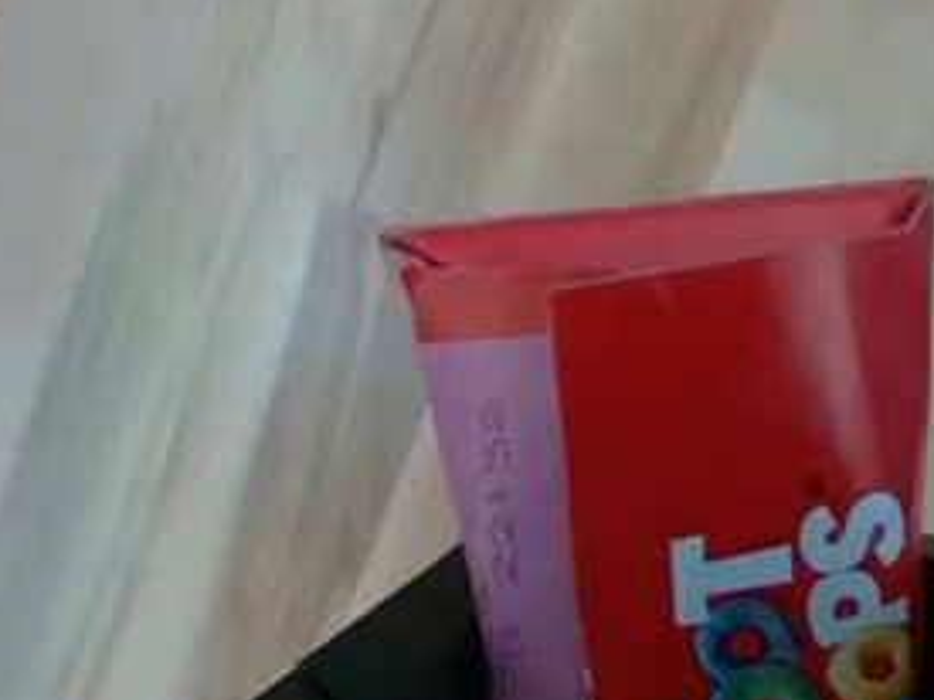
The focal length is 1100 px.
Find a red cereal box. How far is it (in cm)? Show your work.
Pixel: (677, 348)
Endpoints: (481, 617), (918, 588)
Size in pixels = sqrt((918 - 481)**2 + (617 - 588)**2) = 438 px
Actual size ~ 3.3 cm
Distance from the camera = focal length * actual size / size in pixels = 1100 * 3.3 / 438 = 8.3 cm
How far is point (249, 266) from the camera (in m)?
0.260
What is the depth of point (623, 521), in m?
0.079
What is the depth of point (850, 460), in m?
0.080
